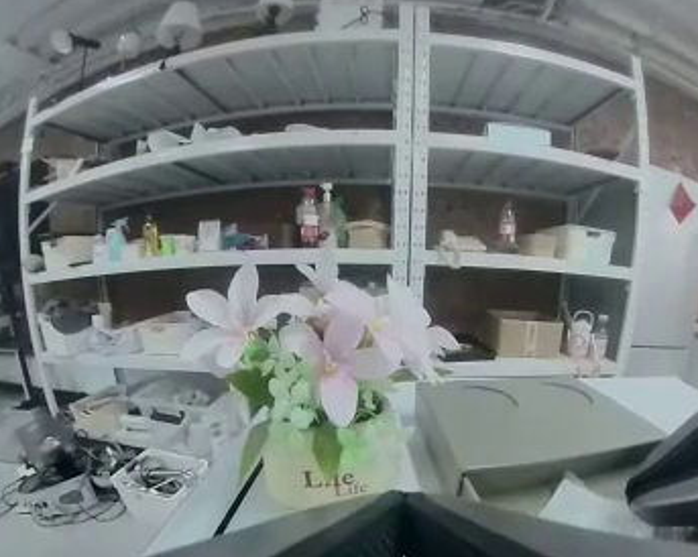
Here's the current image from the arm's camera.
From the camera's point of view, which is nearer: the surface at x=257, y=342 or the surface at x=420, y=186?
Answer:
The surface at x=257, y=342
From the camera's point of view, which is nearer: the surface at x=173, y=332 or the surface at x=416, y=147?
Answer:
The surface at x=416, y=147
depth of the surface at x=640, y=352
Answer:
103.1 centimetres
